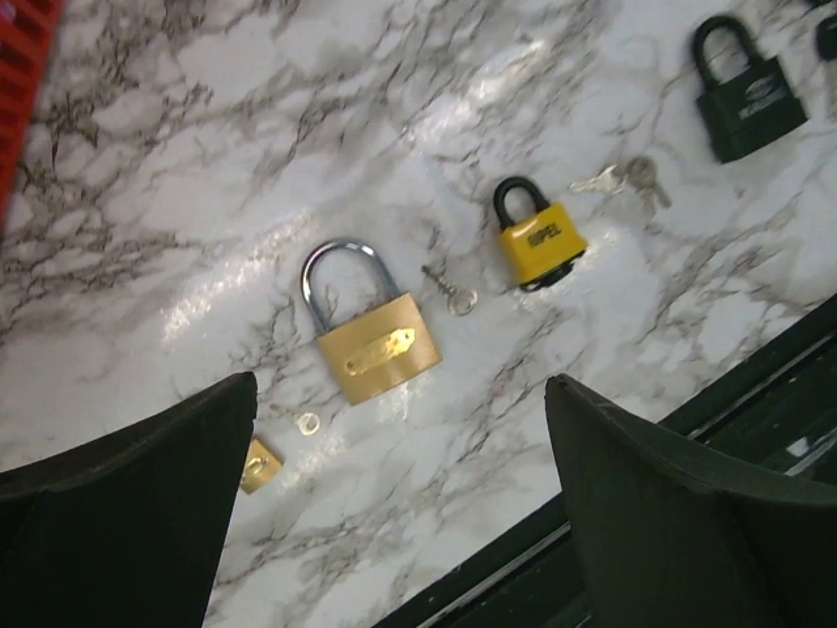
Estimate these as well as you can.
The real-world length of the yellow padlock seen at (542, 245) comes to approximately 7.0 cm.
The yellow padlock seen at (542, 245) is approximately 4.5 cm in width.
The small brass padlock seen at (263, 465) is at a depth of 32.9 cm.
